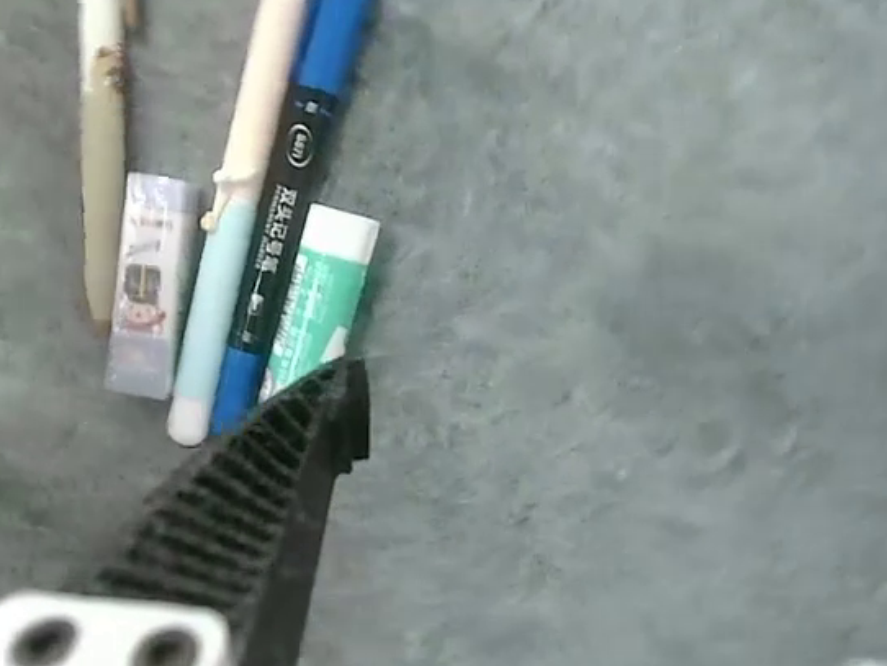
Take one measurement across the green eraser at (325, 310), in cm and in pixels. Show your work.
Physical span ≈ 1.8 cm
Endpoints: (286, 300), (354, 318)
Apparent span = √((354 - 286)² + (318 - 300)²) = 70 px
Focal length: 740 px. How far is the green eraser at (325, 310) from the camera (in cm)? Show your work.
Distance = focal length · physical span / apparent span = 740 · 1.8 / 70 = 19.0 cm
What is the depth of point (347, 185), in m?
0.204
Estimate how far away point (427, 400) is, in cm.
21.1
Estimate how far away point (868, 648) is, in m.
0.211
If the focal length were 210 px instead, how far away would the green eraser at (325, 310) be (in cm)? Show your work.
Distance = focal length · physical span / apparent span = 210 · 1.8 / 70 = 5.4 cm
